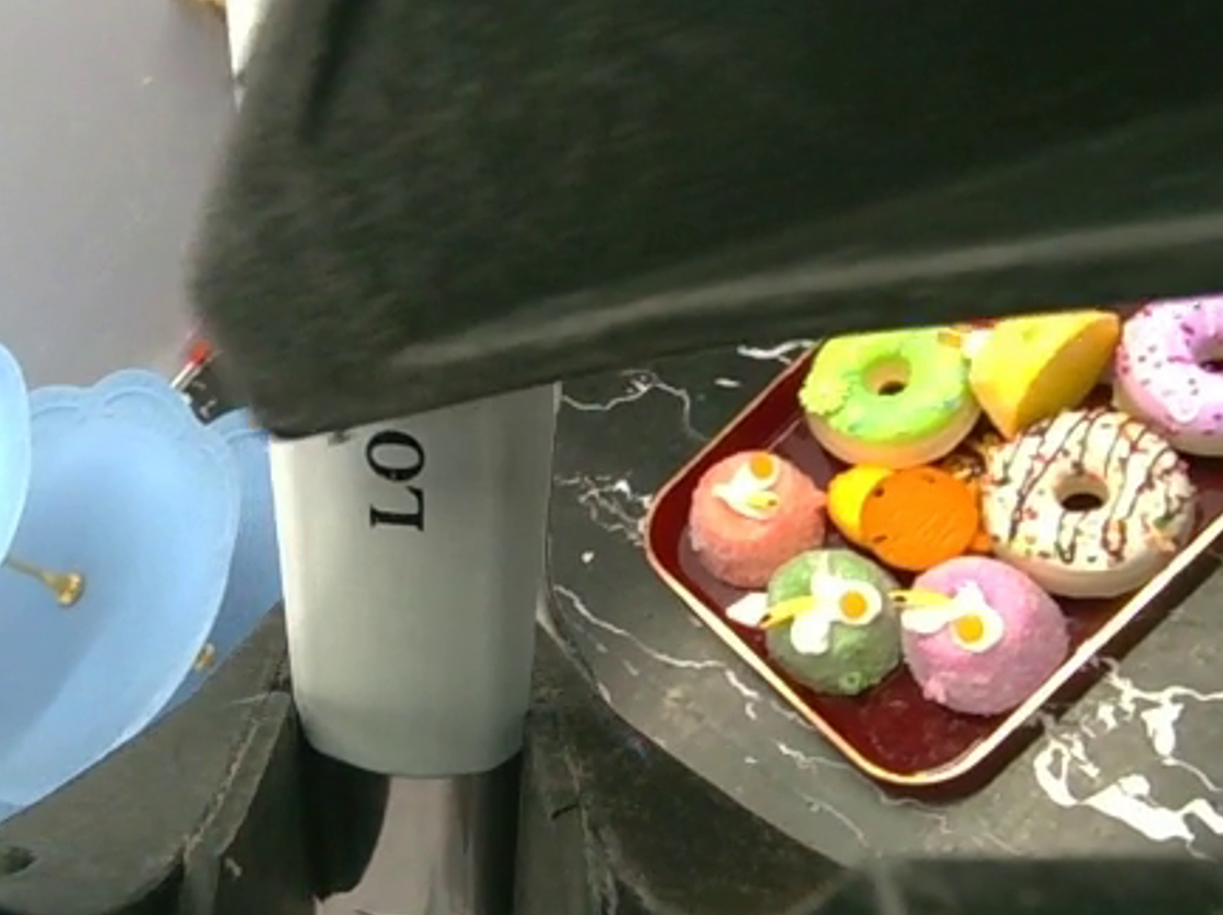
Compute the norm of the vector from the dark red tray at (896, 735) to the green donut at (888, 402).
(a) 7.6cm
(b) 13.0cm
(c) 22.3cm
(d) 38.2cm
(b)
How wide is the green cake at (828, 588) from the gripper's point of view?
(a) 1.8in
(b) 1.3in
(a)
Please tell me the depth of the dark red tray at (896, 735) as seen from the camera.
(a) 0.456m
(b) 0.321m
(a)
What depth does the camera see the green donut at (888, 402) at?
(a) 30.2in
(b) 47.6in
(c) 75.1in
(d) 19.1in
(d)
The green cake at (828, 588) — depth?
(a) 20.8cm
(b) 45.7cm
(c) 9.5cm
(b)
